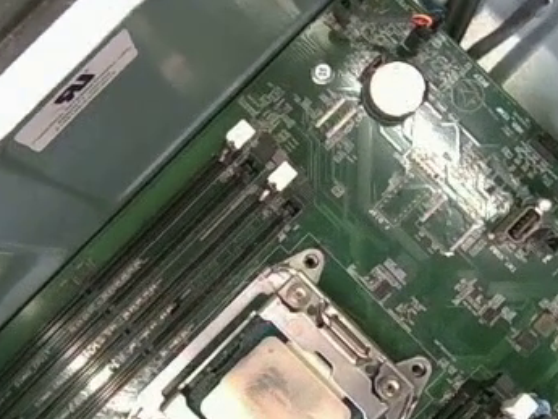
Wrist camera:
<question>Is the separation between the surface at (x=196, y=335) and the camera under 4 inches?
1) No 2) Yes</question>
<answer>1) No</answer>
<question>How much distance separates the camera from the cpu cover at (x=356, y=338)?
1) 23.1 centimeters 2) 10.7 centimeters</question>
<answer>1) 23.1 centimeters</answer>
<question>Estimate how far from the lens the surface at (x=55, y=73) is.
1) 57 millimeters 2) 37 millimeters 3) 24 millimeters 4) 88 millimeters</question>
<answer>4) 88 millimeters</answer>
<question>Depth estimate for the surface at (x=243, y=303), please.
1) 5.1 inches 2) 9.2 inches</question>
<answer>2) 9.2 inches</answer>
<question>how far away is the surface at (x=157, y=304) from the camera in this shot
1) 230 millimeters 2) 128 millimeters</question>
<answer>1) 230 millimeters</answer>
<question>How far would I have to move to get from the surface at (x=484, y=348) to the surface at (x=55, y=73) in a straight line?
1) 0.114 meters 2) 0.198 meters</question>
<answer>2) 0.198 meters</answer>
